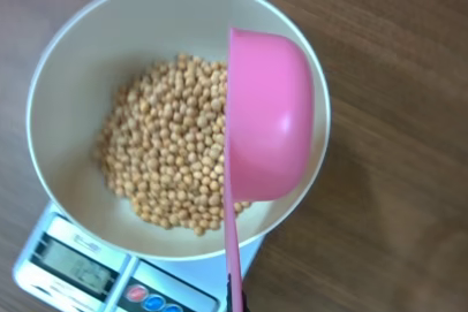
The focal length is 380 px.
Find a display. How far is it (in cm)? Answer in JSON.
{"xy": [62, 259], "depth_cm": 27.4}
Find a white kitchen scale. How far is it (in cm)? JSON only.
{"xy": [148, 301], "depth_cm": 26.9}
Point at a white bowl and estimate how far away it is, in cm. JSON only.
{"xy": [125, 33], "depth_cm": 23.9}
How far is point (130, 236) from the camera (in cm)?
22.3
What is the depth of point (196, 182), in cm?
25.4
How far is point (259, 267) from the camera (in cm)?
29.2
